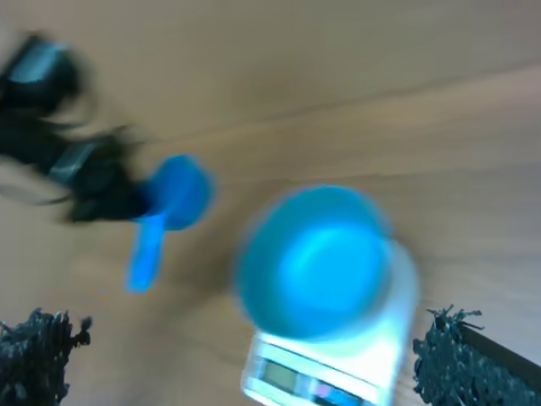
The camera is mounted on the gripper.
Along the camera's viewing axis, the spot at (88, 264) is 86.2cm out.
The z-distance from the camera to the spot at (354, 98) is 62.1cm.
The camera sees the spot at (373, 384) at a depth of 34.5cm.
